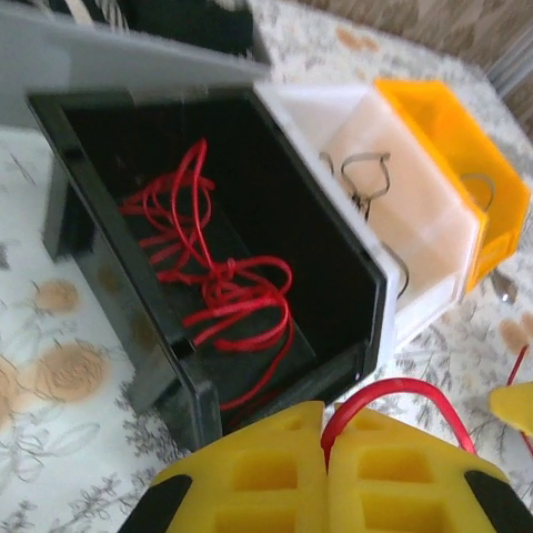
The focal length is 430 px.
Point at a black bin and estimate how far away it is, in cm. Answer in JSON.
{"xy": [113, 139], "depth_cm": 21.0}
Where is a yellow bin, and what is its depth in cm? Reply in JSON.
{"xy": [456, 143], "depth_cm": 42.2}
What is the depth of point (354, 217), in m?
0.24
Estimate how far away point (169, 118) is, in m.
0.22
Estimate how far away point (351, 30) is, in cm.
55.7
